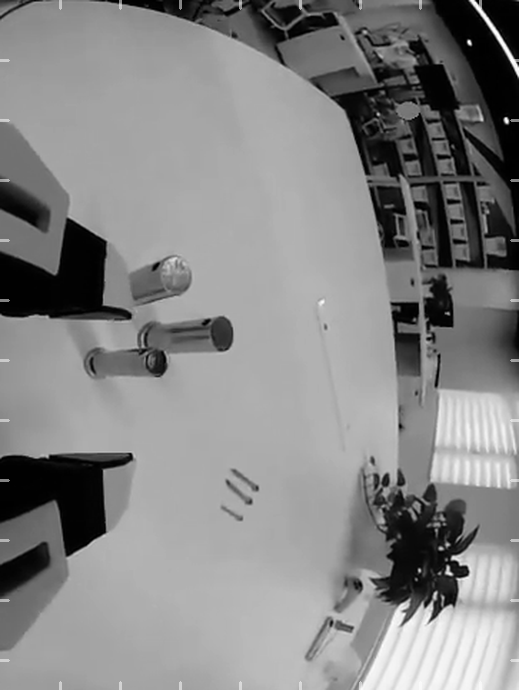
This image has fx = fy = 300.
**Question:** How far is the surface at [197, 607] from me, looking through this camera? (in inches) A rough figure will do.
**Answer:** 8 inches

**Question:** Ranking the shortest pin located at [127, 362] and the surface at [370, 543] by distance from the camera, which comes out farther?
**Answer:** The surface at [370, 543]

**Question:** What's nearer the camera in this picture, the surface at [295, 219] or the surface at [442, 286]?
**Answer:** The surface at [295, 219]

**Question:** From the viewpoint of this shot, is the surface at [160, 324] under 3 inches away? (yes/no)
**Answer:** No

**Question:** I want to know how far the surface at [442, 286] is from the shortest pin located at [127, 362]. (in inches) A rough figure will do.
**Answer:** 133 inches

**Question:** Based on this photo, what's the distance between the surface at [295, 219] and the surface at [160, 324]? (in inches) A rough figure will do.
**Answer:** 11 inches

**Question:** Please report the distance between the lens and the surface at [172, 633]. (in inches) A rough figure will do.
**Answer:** 7 inches

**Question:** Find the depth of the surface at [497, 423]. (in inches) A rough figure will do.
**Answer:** 113 inches

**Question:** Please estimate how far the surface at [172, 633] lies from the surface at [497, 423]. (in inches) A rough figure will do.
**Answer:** 162 inches

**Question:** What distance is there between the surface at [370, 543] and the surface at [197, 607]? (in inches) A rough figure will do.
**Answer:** 25 inches

